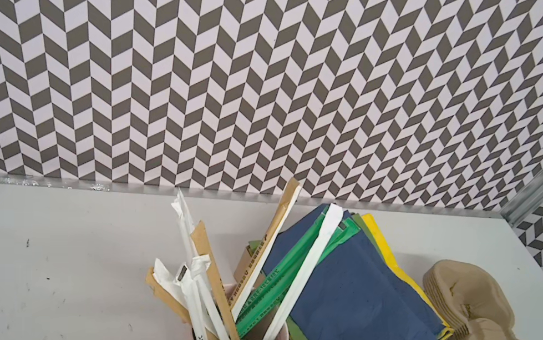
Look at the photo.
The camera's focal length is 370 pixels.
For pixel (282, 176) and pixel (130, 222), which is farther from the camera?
pixel (282, 176)
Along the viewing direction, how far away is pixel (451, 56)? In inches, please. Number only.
23.8
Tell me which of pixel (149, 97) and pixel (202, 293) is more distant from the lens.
pixel (149, 97)
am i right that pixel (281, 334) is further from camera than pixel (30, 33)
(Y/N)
N
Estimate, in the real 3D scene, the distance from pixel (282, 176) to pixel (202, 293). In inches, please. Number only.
16.0
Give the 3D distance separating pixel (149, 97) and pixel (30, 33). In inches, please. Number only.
5.9
